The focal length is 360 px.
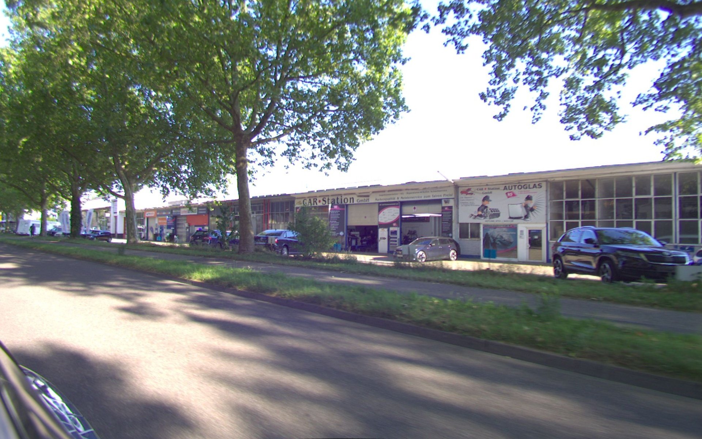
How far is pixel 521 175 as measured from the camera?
2264 centimetres

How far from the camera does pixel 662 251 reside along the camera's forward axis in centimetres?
843

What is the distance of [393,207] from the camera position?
28.8 m

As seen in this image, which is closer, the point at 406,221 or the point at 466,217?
the point at 466,217

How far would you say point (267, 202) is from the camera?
128 ft

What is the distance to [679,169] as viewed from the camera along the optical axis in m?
17.9

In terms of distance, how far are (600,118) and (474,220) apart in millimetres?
15149

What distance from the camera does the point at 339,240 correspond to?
1427cm

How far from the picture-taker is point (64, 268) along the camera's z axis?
11511mm

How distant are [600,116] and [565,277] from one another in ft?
27.1

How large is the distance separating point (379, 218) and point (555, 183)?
1265 cm

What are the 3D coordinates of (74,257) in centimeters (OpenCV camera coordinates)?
(-1199, 168, 1614)

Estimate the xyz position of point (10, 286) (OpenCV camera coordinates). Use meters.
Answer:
(-7.17, 1.41, 7.81)

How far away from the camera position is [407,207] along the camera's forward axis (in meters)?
28.3

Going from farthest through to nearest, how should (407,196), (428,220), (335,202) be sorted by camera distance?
(428,220) > (335,202) > (407,196)

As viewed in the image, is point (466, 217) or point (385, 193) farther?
point (385, 193)

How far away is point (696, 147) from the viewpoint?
1212 centimetres

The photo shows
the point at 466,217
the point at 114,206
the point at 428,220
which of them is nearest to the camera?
the point at 466,217

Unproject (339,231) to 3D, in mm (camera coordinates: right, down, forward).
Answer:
(-252, 532, 14829)

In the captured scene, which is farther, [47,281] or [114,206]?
[114,206]

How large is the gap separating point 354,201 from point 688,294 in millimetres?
26064

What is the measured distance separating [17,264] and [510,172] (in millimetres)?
23845

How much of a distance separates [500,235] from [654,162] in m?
8.45
